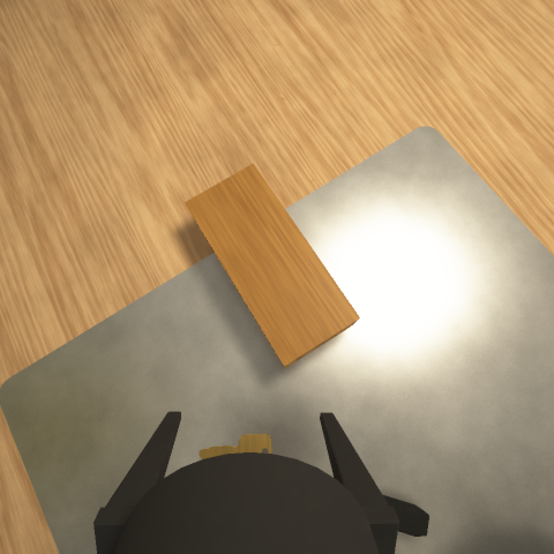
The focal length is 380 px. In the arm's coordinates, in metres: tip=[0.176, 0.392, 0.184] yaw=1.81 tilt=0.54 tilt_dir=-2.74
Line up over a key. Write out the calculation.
Key: at (244, 446)
Where the gripper would land: (263, 405)
Offset right in the image ≈ -0.012 m
Offset up in the image ≈ -0.025 m
Image right, in the arm's axes = (cos(yaw), sin(yaw)) = (cos(1.81), sin(1.81)) = (-0.237, 0.972)
Image up, in the arm's axes = (-sin(yaw), cos(yaw)) = (-0.972, -0.237)
Move = offset right × image right + offset up × image up = -0.012 × (-0.237, 0.972) + (-0.025) × (-0.972, -0.237) = (0.027, -0.006) m
New position = tip + move = (0.176, 0.392) + (0.027, -0.006) = (0.203, 0.386) m
Length of the move = √(0.027² + (-0.006)²) = 0.028 m
Lined up before moving (within 0.02 m)? 0.028 ≥ 0.02, so no
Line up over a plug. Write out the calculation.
Plug: at (410, 517)
Where the gripper would land: (263, 405)
Offset right in the image ≈ 0.085 m
Offset up in the image ≈ -0.060 m
Image right, in the arm's axes = (cos(yaw), sin(yaw)) = (cos(1.81), sin(1.81)) = (-0.237, 0.972)
Image up, in the arm's axes = (-sin(yaw), cos(yaw)) = (-0.972, -0.237)
Move = offset right × image right + offset up × image up = 0.085 × (-0.237, 0.972) + (-0.060) × (-0.972, -0.237) = (0.038, 0.097) m
New position = tip + move = (0.176, 0.392) + (0.038, 0.097) = (0.214, 0.489) m
Length of the move = √(0.038² + 0.097²) = 0.104 m
Lined up before moving (within 0.02 m)? 0.104 ≥ 0.02, so no
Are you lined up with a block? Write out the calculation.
Block: at (271, 266)
Where the gripper would land: (263, 405)
Offset right in the image ≈ 0.006 m
Offset up in the image ≈ 0.085 m
Image right, in the arm's axes = (cos(yaw), sin(yaw)) = (cos(1.81), sin(1.81)) = (-0.237, 0.972)
Image up, in the arm's axes = (-sin(yaw), cos(yaw)) = (-0.972, -0.237)
Move = offset right × image right + offset up × image up = 0.006 × (-0.237, 0.972) + 0.085 × (-0.972, -0.237) = (-0.084, -0.014) m
New position = tip + move = (0.176, 0.392) + (-0.084, -0.014) = (0.092, 0.378) m
Length of the move = √((-0.084)² + (-0.014)²) = 0.085 m
Lined up (within 0.02 m)? 0.085 ≥ 0.02, so no
